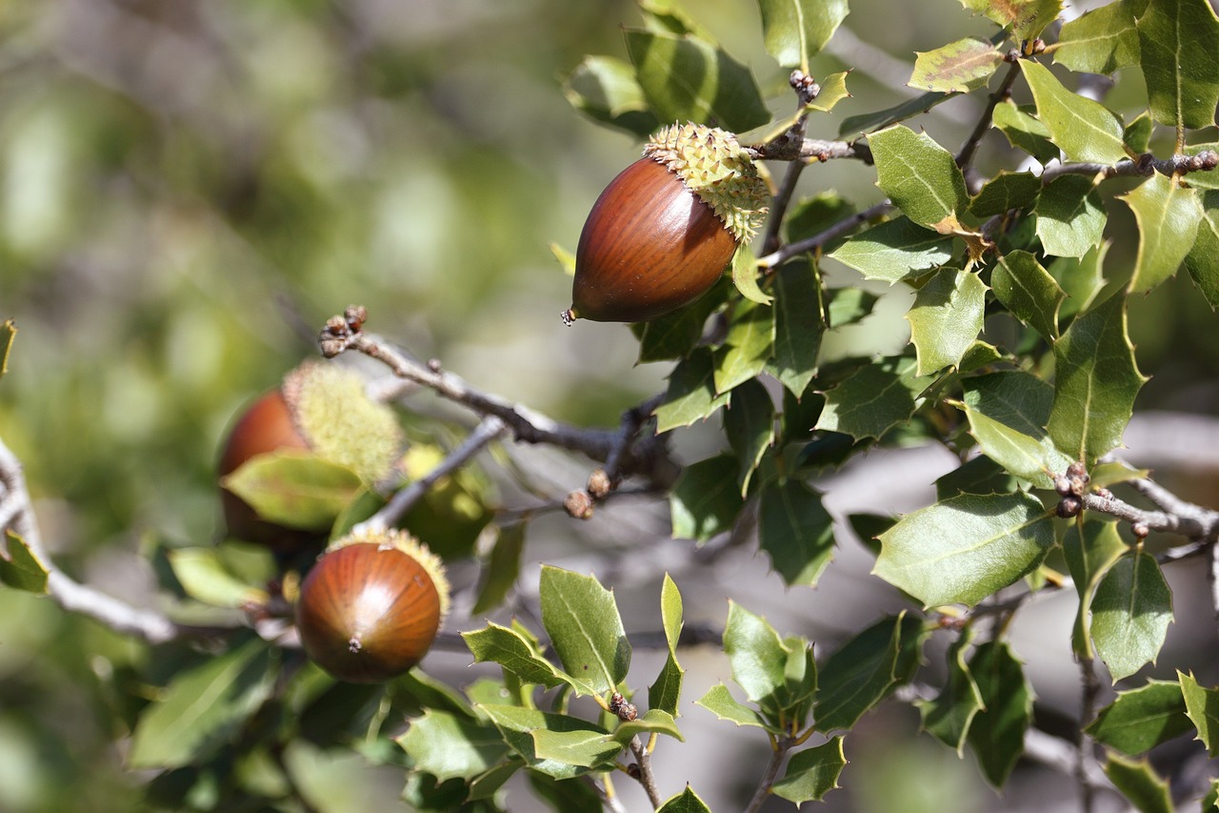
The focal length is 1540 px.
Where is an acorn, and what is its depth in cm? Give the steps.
Position in the image: (667, 227)
Edges: (569, 322), (740, 147)
Size in pixels = sqrt((740 - 569)**2 + (322 - 147)**2) = 245 px
True size ~ 2.8 cm
Distance from the camera = focal length * true size / size in pixels = 1540 * 2.8 / 245 = 17.6 cm
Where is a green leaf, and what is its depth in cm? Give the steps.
Position in the image: (966, 547)
Edges: (873, 572), (1052, 525)
Size in pixels = sqrt((1052 - 873)**2 + (572 - 525)**2) = 185 px
True size ~ 2.0 cm
Distance from the camera = focal length * true size / size in pixels = 1540 * 2.0 / 185 = 16.6 cm
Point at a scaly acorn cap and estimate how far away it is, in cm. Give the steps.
Position in the image: (343, 418)
Edges: (292, 370), (392, 468)
Size in pixels = sqrt((392 - 292)**2 + (468 - 370)**2) = 140 px
True size ~ 2.1 cm
Distance from the camera = focal length * true size / size in pixels = 1540 * 2.1 / 140 = 23.1 cm
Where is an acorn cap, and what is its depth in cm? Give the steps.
Position in the image: (406, 548)
Edges: (356, 530), (448, 581)
Size in pixels = sqrt((448 - 356)**2 + (581 - 530)**2) = 105 px
True size ~ 1.3 cm
Distance from the camera = focal length * true size / size in pixels = 1540 * 1.3 / 105 = 19.1 cm
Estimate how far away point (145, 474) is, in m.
0.296
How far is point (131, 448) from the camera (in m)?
0.302
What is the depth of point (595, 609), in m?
0.171
